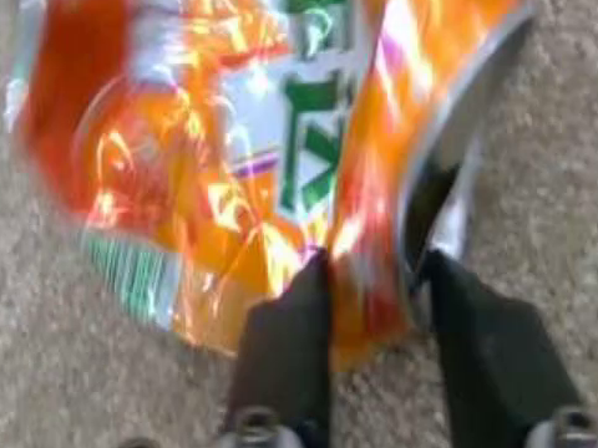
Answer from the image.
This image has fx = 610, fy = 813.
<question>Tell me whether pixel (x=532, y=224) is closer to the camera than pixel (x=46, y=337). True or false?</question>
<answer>true</answer>
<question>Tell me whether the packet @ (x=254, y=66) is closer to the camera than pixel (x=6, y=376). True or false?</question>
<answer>true</answer>
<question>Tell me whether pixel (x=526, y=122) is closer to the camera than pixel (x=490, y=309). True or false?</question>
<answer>false</answer>
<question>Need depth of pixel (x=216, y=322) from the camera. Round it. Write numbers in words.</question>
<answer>five inches</answer>
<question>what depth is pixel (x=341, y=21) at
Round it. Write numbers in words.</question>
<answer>five inches</answer>
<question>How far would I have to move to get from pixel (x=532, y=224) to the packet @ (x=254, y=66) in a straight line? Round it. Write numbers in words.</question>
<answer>three inches</answer>
